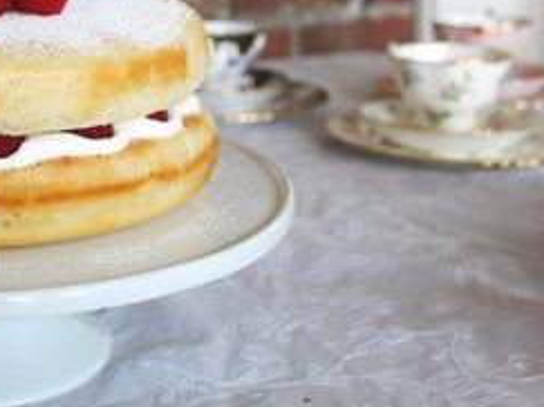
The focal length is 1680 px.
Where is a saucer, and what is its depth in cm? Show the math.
Location: (442, 139)
Opposite edges: (361, 117), (527, 135)
Span in the image = √((527 − 361)² + (135 − 117)²) = 167 px
Physical span ≈ 10.5 cm
Depth = focal length × physical span ÷ span in the image = 1680 × 10.5 ÷ 167 = 105.6 cm
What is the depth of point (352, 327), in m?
0.794
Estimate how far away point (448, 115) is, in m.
1.055
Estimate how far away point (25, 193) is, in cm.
75.2
